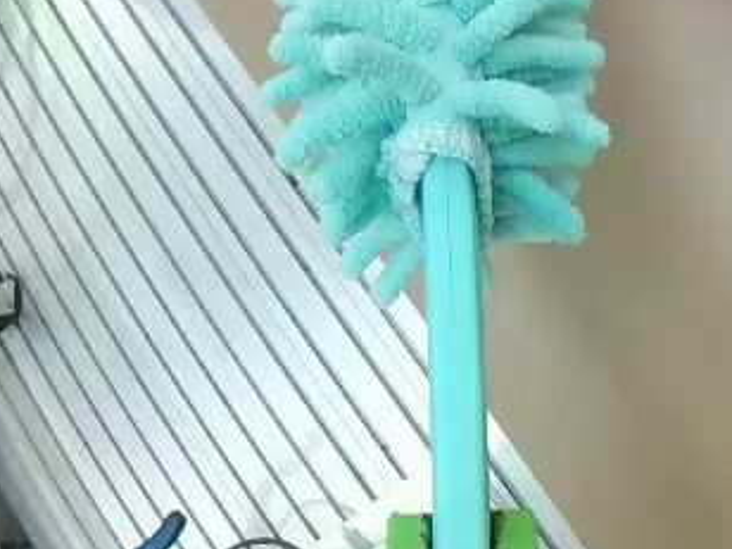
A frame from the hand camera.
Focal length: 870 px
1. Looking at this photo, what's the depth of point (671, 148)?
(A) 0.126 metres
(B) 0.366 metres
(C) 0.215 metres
(B) 0.366 metres
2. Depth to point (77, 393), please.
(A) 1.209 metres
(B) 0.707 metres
(B) 0.707 metres
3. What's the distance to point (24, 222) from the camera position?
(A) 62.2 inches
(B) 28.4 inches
(B) 28.4 inches
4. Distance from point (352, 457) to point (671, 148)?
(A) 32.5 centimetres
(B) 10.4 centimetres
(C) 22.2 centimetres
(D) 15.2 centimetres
(A) 32.5 centimetres
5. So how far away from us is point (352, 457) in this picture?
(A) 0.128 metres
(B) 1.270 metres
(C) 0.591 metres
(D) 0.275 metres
(C) 0.591 metres
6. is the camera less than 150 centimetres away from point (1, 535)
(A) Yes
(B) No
(A) Yes
